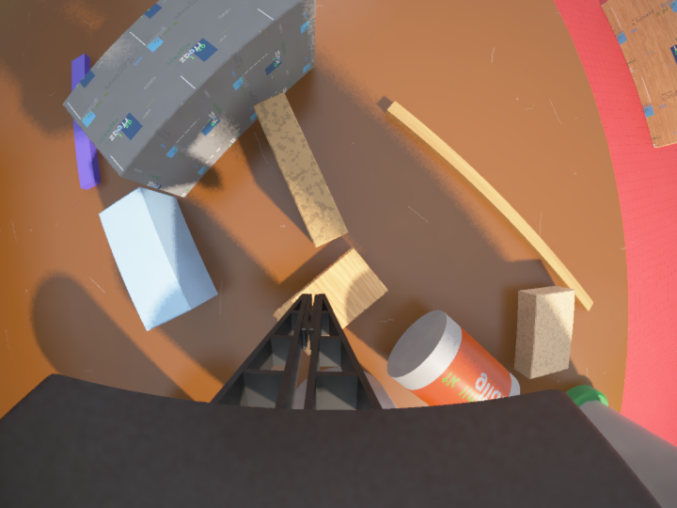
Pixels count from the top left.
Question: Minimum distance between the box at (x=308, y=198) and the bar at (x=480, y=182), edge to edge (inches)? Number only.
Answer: 2.6

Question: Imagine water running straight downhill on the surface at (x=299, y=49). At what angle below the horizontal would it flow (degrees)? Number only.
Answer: 90

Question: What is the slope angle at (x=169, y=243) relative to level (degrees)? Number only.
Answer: 90

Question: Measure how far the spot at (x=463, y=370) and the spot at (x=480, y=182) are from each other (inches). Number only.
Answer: 5.4

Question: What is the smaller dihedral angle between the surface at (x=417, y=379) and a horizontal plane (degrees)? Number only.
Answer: 35

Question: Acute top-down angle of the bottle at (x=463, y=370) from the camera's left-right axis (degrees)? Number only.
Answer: 41

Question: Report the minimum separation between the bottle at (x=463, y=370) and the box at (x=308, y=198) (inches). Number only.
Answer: 3.3

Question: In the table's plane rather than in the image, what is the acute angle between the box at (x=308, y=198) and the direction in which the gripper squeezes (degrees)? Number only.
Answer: 65

